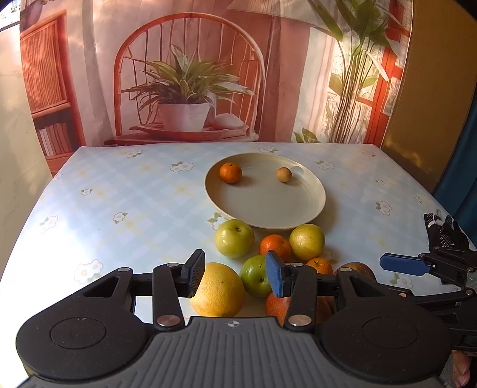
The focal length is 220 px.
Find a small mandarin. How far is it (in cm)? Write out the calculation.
Location: (230, 173)
Endpoints: (218, 173), (242, 173)
Size in pixels = 242 − 218 = 24 px
True size ≈ 3.9 cm
Depth = focal length × true size ÷ size in pixels = 220 × 3.9 ÷ 24 = 35.8 cm
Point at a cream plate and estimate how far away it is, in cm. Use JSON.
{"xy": [268, 208], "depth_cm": 34.1}
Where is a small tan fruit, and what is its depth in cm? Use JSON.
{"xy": [283, 174], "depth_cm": 38.1}
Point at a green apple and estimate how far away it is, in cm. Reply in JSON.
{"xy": [255, 279], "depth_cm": 21.2}
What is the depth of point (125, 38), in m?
0.40
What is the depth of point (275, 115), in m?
0.61
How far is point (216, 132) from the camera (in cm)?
61.1
